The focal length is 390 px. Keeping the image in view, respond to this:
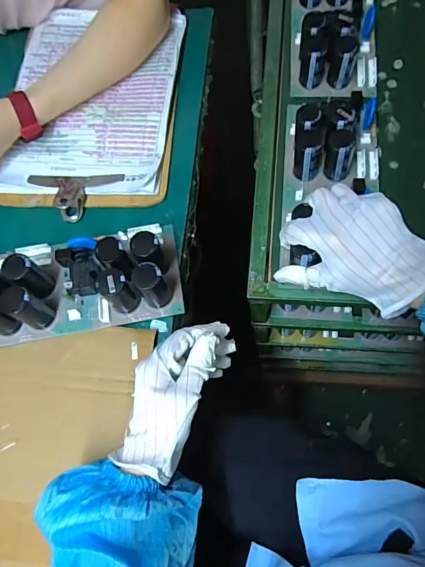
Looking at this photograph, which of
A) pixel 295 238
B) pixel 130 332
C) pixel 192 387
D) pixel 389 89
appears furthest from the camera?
pixel 389 89

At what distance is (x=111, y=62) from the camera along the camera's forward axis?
0.536m

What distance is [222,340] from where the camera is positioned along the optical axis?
396mm

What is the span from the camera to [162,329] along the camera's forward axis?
42.4 cm

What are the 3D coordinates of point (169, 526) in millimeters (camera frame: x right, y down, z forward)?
(-37, 215, 330)

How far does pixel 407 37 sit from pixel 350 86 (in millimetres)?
124

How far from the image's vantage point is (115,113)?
0.531 meters

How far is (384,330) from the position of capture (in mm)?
515

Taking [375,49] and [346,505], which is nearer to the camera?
[346,505]

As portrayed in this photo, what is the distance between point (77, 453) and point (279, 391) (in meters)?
0.686

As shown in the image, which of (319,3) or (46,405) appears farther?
(319,3)

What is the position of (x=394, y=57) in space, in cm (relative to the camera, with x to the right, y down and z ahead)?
(24.9, -30.4, 54.4)

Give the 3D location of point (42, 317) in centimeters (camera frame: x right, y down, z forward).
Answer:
(-18.2, 3.9, 43.4)

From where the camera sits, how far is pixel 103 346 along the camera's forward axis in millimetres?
420

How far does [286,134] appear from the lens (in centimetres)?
51.8

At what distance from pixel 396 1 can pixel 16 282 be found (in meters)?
0.630

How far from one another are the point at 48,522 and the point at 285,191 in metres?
0.407

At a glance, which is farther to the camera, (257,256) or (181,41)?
(181,41)

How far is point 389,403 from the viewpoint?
1004mm

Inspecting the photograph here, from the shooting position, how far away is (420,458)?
3.121ft

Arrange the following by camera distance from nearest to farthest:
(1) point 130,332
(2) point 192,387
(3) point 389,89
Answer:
(2) point 192,387
(1) point 130,332
(3) point 389,89

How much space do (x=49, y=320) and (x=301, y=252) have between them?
0.278 meters

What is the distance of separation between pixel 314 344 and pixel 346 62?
15.84 inches
